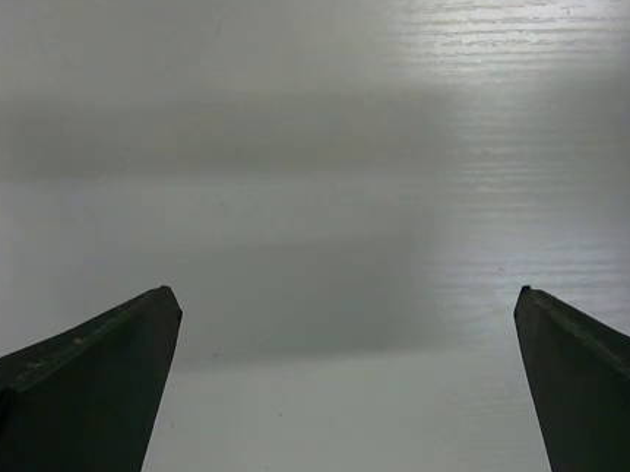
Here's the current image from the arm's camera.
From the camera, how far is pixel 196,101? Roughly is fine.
I'd say 8 in.
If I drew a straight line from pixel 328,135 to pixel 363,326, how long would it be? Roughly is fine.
Straight line: 3 in.
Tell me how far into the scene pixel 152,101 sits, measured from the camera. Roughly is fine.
Depth: 8 in.
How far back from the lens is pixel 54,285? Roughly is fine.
Approximately 9 in.
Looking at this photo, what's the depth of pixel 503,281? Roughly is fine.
Roughly 8 in from the viewpoint.
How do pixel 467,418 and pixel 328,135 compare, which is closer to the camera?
Pixel 328,135 sits closer.
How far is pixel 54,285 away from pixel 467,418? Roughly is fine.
Just about 7 in.
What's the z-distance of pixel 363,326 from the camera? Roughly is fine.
It's roughly 9 in from the lens.
